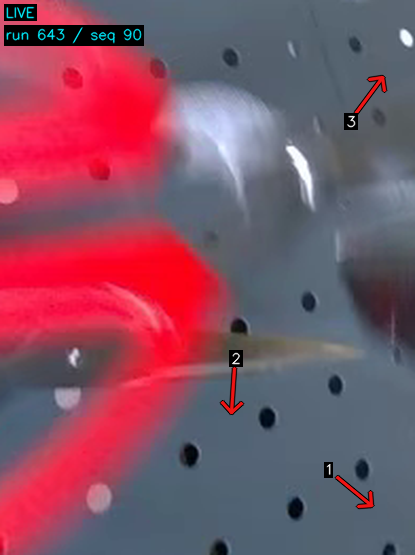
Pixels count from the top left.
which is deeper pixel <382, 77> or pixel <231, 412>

Pixel <382, 77>

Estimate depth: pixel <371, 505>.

25.3 cm

